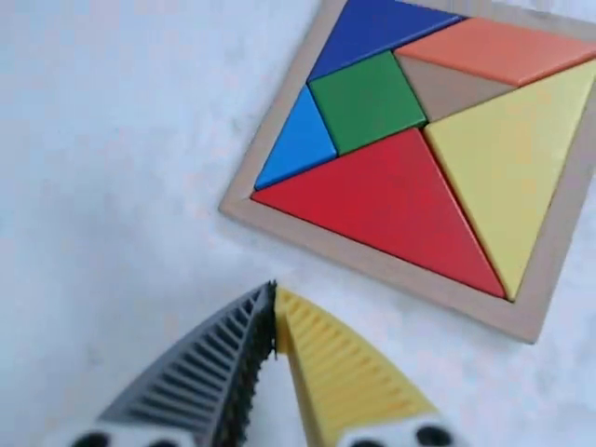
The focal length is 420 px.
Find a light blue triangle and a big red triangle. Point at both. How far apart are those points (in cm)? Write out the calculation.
Light blue triangle: at (303, 146), depth ≈ 16.7 cm
Big red triangle: at (384, 196), depth ≈ 15.5 cm
Gap in the image plane ≈ 3.6 cm
Depth gap = 16.7 − 15.5 = 1.2 cm
Distance = √(gap in the image plane² + depth gap²) = √(3.6² + 1.2²) = 3.8 cm
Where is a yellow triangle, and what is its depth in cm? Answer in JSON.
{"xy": [501, 149], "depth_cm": 15.5}
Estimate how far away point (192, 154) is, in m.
0.183
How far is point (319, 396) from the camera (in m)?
0.088
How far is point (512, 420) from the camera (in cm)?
13.2
